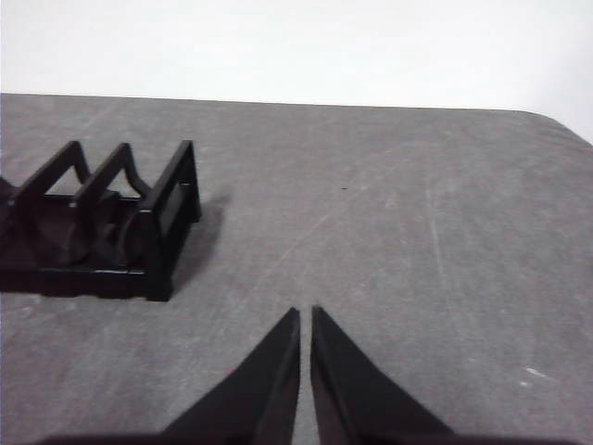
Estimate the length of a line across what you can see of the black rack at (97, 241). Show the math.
Actual span: about 9.6 cm
Edges: (100, 166), (100, 296)
Span in pixels = 296 - 166 = 130 px
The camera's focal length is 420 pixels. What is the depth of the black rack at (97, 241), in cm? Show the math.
Depth = focal length * actual span / span in pixels = 420 * 9.6 / 130 = 31.0 cm
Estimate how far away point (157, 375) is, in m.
0.257
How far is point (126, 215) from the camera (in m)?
0.374
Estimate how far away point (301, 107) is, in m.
0.695
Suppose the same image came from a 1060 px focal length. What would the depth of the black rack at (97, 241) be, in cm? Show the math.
Depth = focal length * actual span / span in pixels = 1060 * 9.6 / 130 = 78.3 cm
